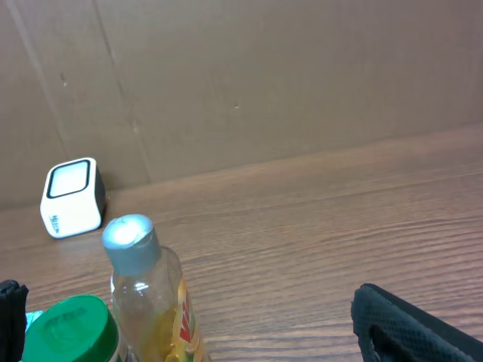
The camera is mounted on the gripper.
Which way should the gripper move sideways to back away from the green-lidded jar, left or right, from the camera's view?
right
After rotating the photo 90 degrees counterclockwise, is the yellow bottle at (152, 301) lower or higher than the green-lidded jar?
higher
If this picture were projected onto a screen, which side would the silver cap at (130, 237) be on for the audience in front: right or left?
left
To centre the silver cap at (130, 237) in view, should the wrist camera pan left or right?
left
